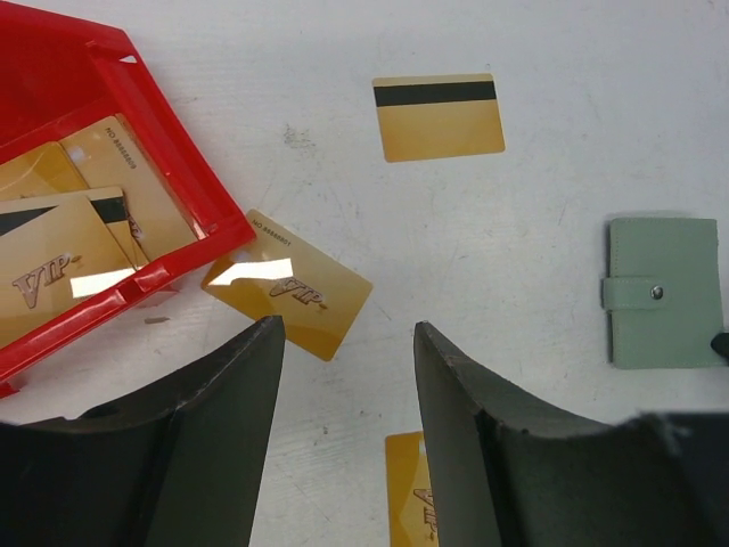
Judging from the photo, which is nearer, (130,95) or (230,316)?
(130,95)

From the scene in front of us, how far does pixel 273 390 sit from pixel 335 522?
0.16 metres

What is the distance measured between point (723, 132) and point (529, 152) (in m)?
0.18

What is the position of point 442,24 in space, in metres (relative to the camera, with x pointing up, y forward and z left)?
(0.166, 0.290, -0.053)

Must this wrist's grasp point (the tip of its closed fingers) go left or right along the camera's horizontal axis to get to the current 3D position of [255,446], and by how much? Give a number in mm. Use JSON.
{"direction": "left", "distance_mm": 23}

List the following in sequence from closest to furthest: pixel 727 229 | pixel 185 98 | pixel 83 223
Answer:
pixel 83 223
pixel 185 98
pixel 727 229

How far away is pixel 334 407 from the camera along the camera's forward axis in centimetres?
26.2

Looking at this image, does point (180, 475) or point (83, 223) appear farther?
point (83, 223)

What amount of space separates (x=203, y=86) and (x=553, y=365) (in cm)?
27.9

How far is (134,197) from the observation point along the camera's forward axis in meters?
0.24

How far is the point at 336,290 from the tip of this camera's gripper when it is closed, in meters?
0.12

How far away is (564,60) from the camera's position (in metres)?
0.31

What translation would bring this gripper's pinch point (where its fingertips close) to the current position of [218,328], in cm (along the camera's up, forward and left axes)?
(-1.1, 9.8, 7.5)

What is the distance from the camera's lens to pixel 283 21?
0.867ft

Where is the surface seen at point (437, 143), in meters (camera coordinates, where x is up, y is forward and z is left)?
(0.087, 0.286, -0.048)

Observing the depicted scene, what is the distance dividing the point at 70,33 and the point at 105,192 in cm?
7.3

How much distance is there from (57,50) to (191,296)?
12.6 cm

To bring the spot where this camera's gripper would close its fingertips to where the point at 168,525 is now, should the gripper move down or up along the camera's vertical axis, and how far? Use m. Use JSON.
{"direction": "down", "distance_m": 0.022}

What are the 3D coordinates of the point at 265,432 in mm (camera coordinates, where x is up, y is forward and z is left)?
(-45, 130, 28)

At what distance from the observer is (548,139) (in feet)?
1.01

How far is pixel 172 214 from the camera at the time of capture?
242mm

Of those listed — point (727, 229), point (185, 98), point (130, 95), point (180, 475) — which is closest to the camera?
point (180, 475)

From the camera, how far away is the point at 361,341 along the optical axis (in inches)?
10.54

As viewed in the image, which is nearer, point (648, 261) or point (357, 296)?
point (357, 296)

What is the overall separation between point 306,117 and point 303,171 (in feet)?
0.11

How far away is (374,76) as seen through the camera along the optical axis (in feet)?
0.91

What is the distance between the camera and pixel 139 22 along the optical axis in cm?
24.4
